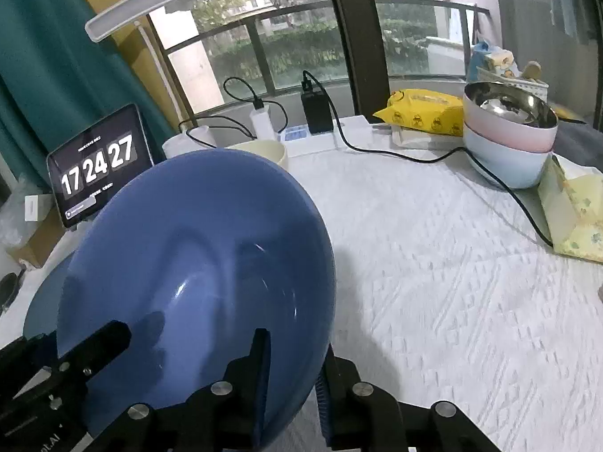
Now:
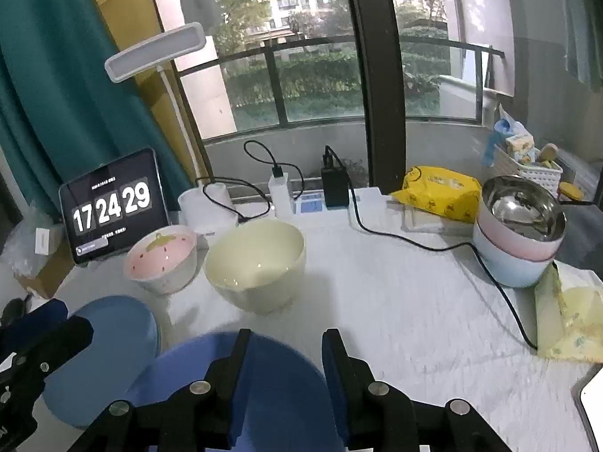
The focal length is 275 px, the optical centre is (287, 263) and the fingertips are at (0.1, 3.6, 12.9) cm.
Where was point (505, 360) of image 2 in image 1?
[520, 256]
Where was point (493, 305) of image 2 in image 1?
[497, 206]
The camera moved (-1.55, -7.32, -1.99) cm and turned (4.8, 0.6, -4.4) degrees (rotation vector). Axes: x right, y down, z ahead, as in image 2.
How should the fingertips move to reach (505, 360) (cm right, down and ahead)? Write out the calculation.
Same point in image 1: (520, 256)
Lens distortion: too large to triangulate
Depth ≈ 20.0 cm
Right of the camera ≈ 22.1 cm
Down from the camera ≈ 9.8 cm
From the fingertips = (right, down, depth) − fingertips = (22.1, 9.8, 20.0) − (0.1, 3.6, 12.9) = (22.0, 6.2, 7.1) cm
If I closed now, would that point be between the fingertips? no
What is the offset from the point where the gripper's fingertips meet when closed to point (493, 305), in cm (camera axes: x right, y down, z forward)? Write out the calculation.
Same point in image 1: (497, 206)
Lens distortion: too large to triangulate
Depth ≈ 25.1 cm
Right of the camera ≈ 24.0 cm
Down from the camera ≈ 4.9 cm
From the fingertips = (right, down, depth) − fingertips = (24.0, 4.9, 25.1) − (0.1, 3.6, 12.9) = (23.9, 1.3, 12.2) cm
If I closed now, would that point be between the fingertips? no
